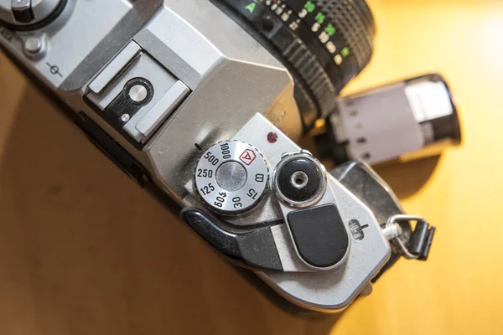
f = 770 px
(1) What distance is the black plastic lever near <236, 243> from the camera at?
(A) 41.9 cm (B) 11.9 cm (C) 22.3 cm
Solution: (C)
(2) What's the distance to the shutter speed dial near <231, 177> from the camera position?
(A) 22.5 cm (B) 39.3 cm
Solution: (A)
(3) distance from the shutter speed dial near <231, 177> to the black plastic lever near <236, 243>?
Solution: 1.9 cm
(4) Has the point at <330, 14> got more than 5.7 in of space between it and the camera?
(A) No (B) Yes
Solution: (B)
